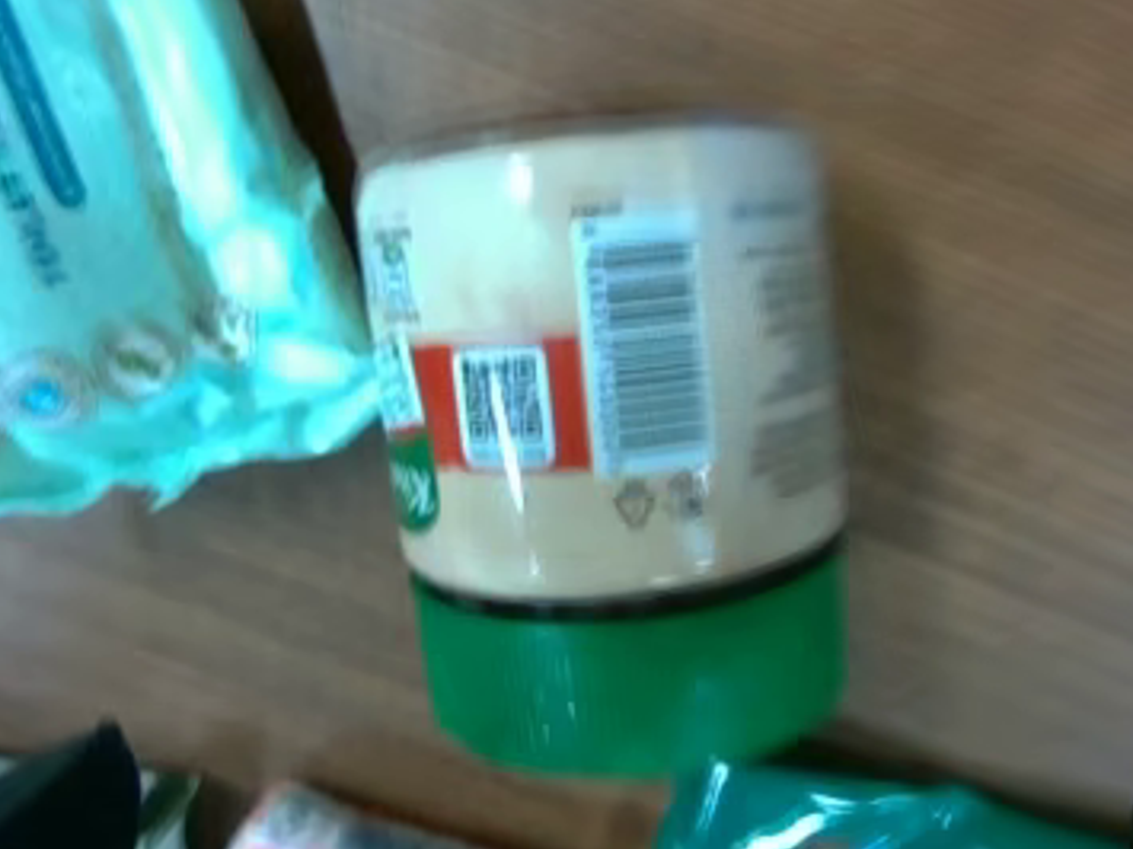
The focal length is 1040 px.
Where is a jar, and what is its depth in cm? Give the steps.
Location: (592, 253)
Edges: (582, 127), (638, 772)
Apparent size = √((638 − 582)² + (772 − 127)²) = 647 px
Actual size ≈ 8.4 cm
Depth = focal length × actual size / apparent size = 1040 × 8.4 / 647 = 13.5 cm
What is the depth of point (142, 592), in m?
0.21
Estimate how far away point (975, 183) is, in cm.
18.6
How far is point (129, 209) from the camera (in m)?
0.17
